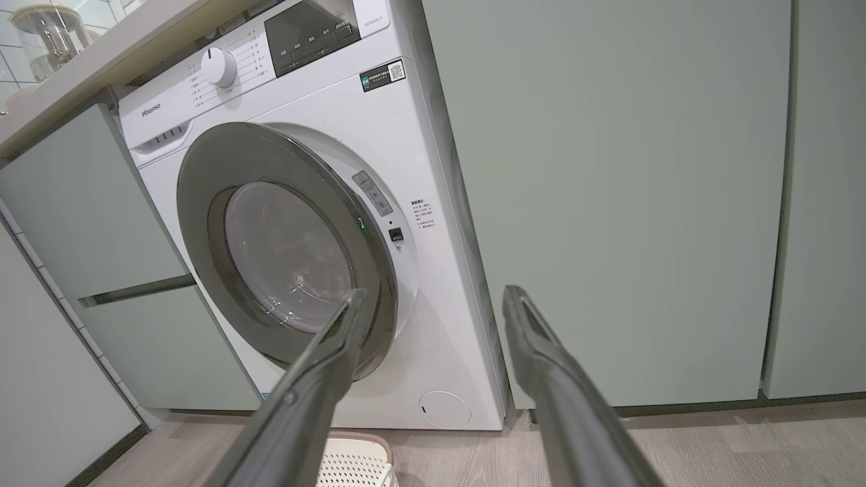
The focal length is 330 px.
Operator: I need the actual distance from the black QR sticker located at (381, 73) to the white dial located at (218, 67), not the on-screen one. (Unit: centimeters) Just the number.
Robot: 26.8
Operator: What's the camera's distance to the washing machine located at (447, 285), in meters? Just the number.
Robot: 0.569
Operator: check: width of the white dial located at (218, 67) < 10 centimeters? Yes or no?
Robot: Yes
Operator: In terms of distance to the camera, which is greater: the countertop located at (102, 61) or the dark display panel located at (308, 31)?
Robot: countertop
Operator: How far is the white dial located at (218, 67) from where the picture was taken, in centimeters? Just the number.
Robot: 50.3
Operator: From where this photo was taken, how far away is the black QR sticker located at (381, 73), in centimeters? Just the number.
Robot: 46.7
